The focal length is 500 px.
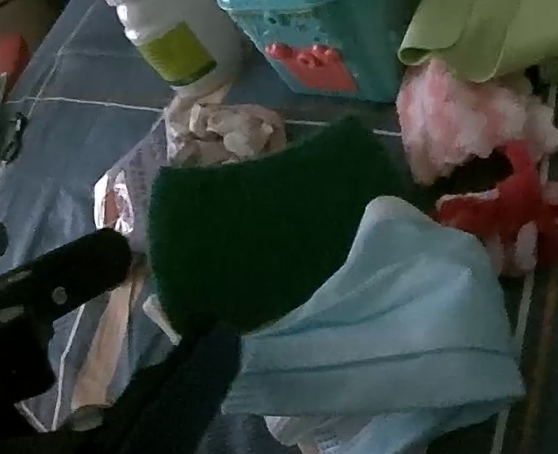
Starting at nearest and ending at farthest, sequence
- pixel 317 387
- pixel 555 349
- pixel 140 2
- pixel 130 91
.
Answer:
pixel 317 387, pixel 555 349, pixel 140 2, pixel 130 91

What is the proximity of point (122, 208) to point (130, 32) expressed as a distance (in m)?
0.108

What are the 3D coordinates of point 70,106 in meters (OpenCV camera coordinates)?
(-0.185, -0.094, 0.397)

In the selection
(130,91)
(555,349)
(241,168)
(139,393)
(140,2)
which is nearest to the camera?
(139,393)

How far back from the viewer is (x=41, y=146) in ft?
1.292

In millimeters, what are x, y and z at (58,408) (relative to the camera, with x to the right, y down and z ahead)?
(-136, 105, 261)

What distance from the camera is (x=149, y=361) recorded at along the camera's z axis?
0.237m

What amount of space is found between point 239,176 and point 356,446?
10.3 cm

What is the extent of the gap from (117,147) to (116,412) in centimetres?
27.5

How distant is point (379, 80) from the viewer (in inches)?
8.59

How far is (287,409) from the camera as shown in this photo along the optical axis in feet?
0.388

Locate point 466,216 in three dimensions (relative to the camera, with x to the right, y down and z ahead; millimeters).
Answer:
(63, -3, 162)

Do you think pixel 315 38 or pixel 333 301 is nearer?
pixel 333 301

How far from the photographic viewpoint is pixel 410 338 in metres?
0.107

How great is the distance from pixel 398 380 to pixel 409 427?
0.016 metres

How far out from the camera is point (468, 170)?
19.0cm

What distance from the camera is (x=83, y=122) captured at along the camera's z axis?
1.223ft

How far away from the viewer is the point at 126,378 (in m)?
0.242

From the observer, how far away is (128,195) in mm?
240

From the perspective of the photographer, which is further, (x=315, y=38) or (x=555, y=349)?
(x=315, y=38)

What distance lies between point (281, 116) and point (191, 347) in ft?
0.609

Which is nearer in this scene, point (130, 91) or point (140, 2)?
point (140, 2)

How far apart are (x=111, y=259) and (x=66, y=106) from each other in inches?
11.55
